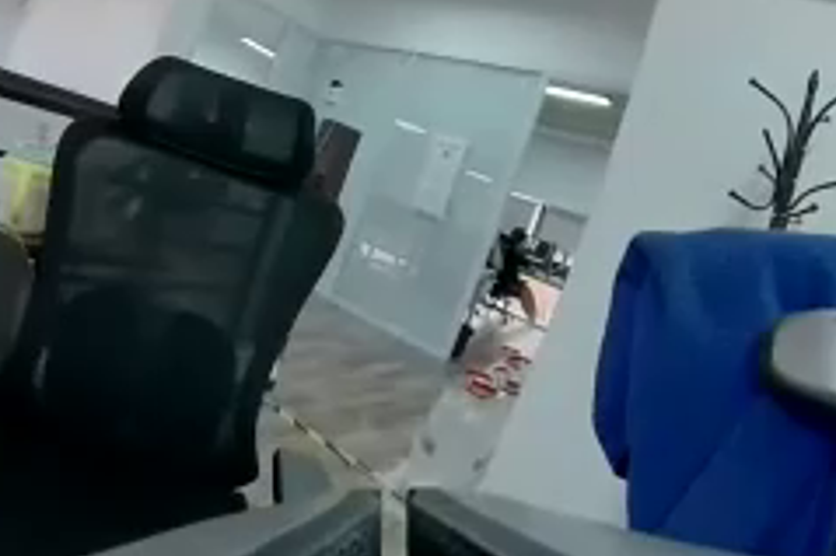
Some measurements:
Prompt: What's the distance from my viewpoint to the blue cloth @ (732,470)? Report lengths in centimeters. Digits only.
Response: 12

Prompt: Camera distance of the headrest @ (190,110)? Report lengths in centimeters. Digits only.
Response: 90

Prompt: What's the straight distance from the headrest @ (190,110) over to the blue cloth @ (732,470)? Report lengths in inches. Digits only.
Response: 37

